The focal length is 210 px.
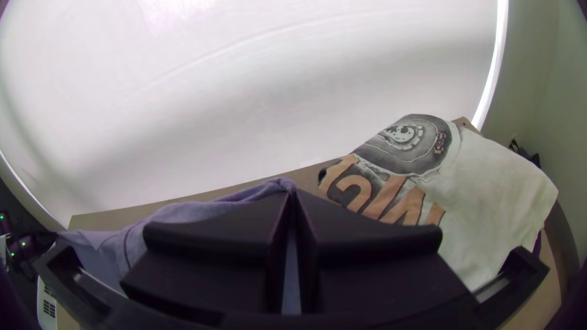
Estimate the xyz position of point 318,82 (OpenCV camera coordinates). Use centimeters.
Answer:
(4.1, -9.4, 33.4)

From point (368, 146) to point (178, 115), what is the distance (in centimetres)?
30.2

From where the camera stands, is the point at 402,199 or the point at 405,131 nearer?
the point at 402,199

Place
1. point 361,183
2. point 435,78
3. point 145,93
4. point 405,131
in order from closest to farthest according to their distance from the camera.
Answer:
point 361,183 → point 405,131 → point 145,93 → point 435,78

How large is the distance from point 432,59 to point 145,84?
1.748 ft

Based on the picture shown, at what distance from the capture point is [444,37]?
30.7 centimetres

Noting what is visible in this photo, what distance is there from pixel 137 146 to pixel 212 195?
0.19 m

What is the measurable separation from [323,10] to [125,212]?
1.875ft

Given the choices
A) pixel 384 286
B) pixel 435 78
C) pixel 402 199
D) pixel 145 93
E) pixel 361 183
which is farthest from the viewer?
pixel 435 78

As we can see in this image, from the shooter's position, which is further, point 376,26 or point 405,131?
point 376,26

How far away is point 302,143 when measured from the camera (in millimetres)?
403

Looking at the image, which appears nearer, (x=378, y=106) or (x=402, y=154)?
(x=402, y=154)

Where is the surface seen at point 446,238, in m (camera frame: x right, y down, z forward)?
(0.146, 0.095, 0.146)

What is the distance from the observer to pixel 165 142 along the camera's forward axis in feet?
1.13

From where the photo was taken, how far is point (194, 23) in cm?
23.4

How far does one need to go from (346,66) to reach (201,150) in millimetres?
301

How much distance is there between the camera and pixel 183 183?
0.41m

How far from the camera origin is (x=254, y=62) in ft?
0.96

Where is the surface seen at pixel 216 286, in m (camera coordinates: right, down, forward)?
(-0.015, 0.028, 0.031)

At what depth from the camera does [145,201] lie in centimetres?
42.7

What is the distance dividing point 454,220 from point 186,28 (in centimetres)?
40.0

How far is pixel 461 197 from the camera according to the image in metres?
0.16

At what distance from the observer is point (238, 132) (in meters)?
0.36
